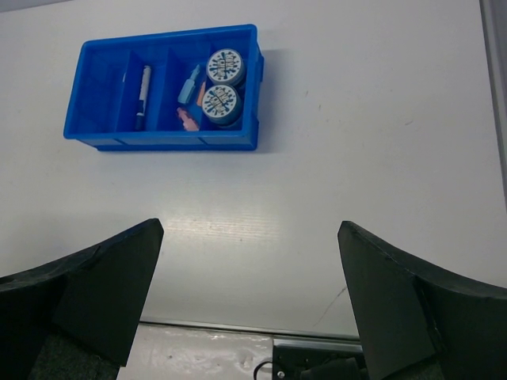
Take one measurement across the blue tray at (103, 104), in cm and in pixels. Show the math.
Physical size ≈ 20.4 cm
Edge pixels: (163, 33), (163, 149)
Apparent size = 149 − 33 = 116 px
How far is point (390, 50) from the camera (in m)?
0.532
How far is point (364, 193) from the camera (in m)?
0.495
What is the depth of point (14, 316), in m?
0.063
